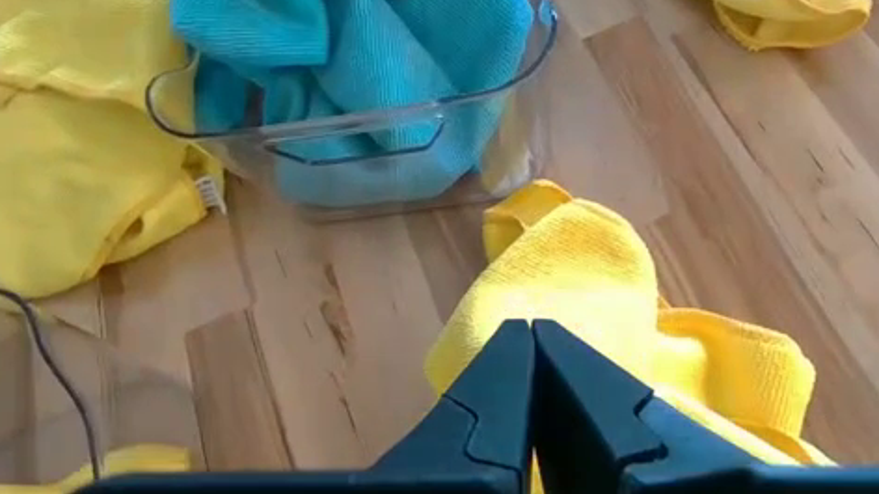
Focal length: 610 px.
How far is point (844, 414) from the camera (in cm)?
25.3
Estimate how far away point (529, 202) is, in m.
0.298
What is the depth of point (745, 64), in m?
0.325
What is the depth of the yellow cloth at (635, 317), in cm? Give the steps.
Real size ≈ 13.2 cm
Edges: (475, 283), (801, 352)
Size in the image = √((801 - 475)² + (352 - 283)²) = 333 px
Distance = focal length · real size / size in the image = 610 · 13.2 / 333 = 24.2 cm
